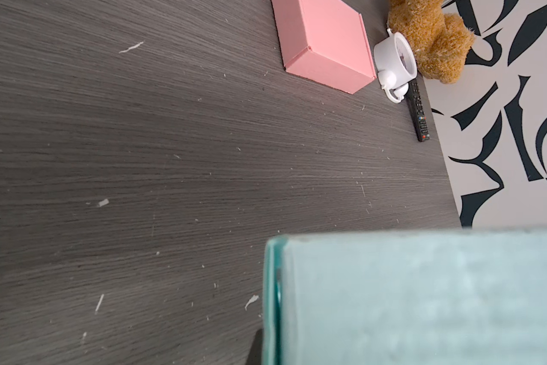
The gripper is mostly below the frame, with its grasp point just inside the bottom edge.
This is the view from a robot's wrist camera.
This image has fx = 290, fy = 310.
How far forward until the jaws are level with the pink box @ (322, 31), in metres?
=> 0.321
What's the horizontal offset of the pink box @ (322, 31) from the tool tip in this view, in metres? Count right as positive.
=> 0.054
